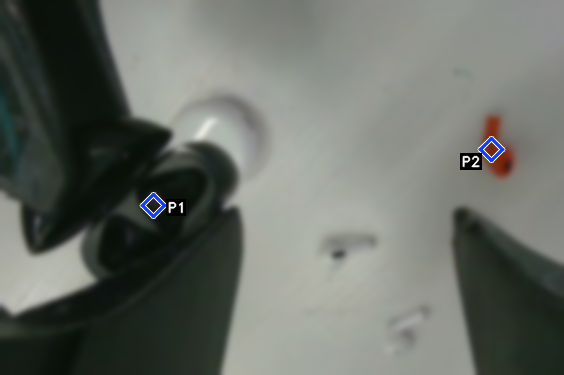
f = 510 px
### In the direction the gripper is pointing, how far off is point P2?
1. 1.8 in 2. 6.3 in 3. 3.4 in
3.

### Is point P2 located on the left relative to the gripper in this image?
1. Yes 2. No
2.

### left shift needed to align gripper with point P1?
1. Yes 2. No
1.

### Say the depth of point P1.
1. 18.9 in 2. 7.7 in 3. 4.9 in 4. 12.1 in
3.

